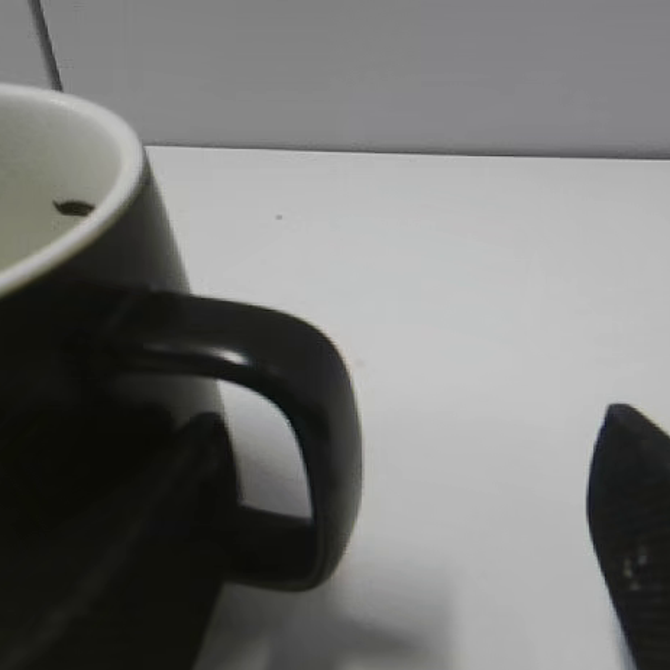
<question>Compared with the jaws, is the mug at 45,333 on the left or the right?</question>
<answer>left</answer>
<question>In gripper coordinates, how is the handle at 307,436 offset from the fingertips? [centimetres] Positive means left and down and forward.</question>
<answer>1.5, -2.1, -2.0</answer>
